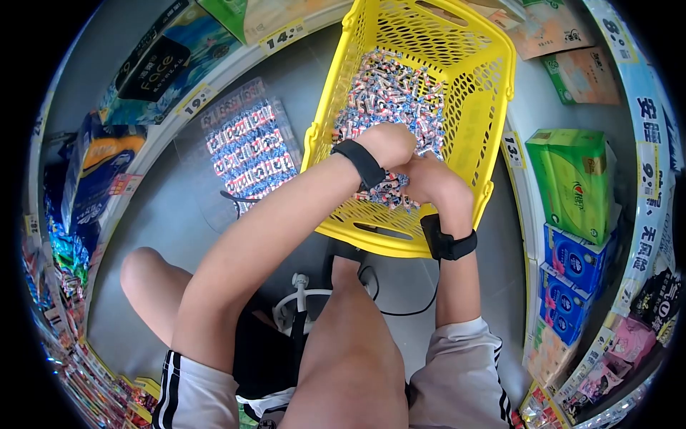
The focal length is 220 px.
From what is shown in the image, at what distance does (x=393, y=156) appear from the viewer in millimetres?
237

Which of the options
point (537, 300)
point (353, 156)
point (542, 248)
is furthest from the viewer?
point (537, 300)

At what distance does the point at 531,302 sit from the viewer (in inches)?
24.56

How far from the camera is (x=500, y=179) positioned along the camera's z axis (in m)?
0.587

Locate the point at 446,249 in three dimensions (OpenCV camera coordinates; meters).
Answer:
(0.122, 0.034, 0.274)

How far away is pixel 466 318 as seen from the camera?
0.283m

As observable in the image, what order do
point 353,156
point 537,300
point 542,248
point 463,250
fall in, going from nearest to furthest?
point 353,156
point 463,250
point 542,248
point 537,300

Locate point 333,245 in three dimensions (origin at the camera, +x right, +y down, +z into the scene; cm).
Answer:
(-5.5, 5.5, 54.8)

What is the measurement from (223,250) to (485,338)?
0.358 metres

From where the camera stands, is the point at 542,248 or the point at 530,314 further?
the point at 530,314

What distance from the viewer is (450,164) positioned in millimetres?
429

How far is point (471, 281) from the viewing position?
28.0 centimetres

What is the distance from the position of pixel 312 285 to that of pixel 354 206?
32.8 centimetres

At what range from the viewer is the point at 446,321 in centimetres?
30.5

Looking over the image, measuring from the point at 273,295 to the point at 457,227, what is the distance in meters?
0.596

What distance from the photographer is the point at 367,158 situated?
222 mm

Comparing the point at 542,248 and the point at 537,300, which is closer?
the point at 542,248

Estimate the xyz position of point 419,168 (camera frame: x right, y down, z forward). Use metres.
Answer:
(0.092, -0.079, 0.302)

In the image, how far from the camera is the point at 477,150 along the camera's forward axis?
0.347m

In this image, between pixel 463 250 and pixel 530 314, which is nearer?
pixel 463 250

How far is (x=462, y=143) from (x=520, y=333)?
115.8cm

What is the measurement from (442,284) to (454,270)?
0.038 metres

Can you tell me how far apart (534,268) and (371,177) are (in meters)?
0.699
